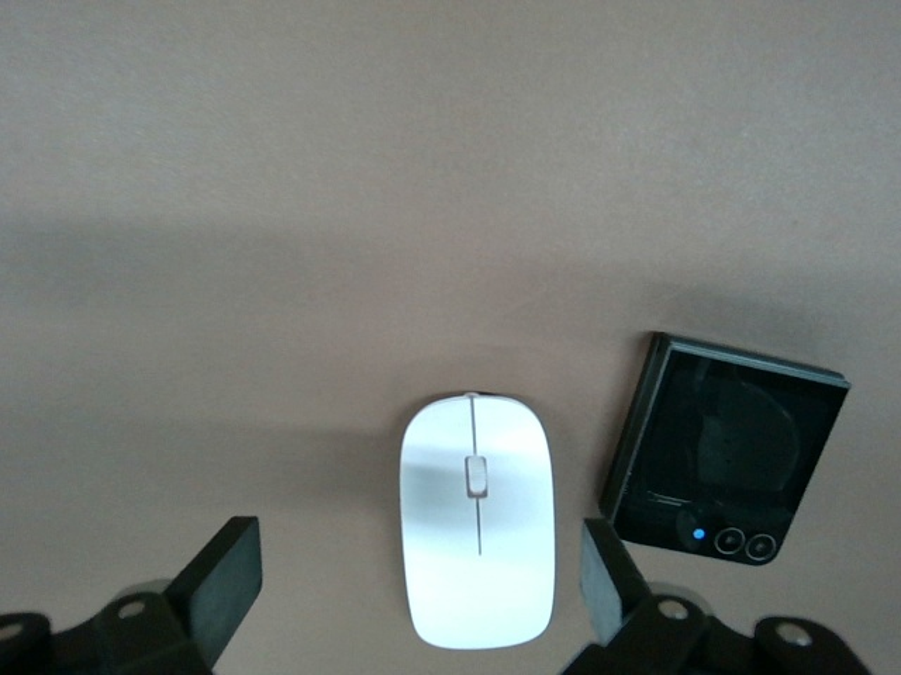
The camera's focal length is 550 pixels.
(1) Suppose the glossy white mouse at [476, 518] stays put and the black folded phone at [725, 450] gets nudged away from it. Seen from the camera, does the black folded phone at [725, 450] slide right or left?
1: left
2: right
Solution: 2: right
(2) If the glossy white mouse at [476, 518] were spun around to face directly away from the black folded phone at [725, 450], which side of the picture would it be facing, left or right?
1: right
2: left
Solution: 2: left
